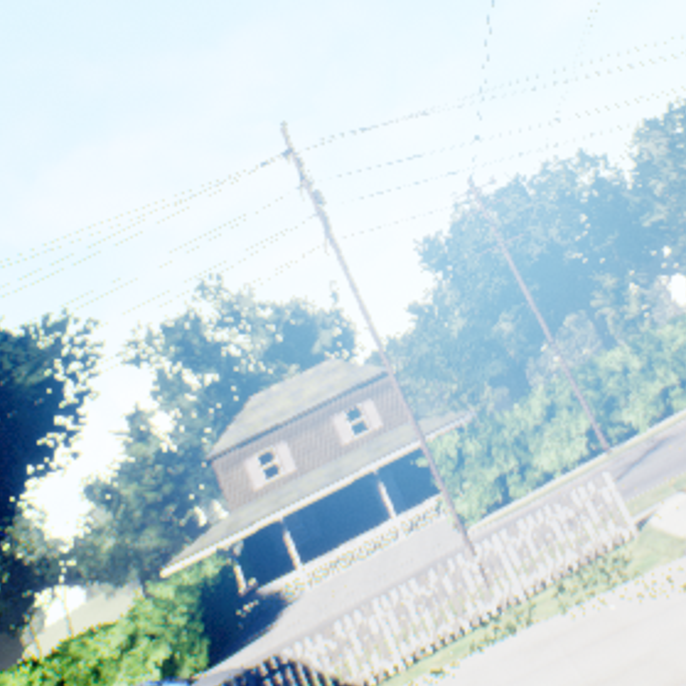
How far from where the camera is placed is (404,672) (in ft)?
51.9

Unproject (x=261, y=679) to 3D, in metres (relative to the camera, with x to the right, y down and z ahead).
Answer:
(-1.22, 5.79, 16.20)

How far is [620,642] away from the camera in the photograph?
10276 millimetres

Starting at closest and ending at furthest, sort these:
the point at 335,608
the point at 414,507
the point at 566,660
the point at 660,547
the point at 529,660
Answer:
the point at 566,660, the point at 529,660, the point at 660,547, the point at 335,608, the point at 414,507

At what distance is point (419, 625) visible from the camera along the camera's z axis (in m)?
16.0

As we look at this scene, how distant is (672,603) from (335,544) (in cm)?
3445

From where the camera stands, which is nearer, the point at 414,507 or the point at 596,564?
the point at 596,564

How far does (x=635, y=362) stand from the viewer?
31.1 meters

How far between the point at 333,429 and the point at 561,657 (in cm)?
3442

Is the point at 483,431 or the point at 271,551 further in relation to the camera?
the point at 271,551

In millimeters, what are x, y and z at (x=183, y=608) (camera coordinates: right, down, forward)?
(-5230, 8919, 31942)

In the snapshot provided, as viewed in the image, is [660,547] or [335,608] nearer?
[660,547]

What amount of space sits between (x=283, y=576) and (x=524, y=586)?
90.3 feet

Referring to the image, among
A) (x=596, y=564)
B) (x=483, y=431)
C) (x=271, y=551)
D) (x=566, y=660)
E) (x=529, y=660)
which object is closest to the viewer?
(x=566, y=660)

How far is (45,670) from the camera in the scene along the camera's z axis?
105 ft

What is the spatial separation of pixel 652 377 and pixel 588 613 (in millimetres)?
21482

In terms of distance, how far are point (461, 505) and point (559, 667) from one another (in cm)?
2127

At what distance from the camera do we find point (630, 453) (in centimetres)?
2785

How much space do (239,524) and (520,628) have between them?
97.9 feet

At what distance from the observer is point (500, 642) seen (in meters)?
12.8

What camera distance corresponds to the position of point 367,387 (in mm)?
45153

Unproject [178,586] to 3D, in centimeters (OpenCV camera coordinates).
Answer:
(-554, 833, 3251)

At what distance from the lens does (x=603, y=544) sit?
1625cm
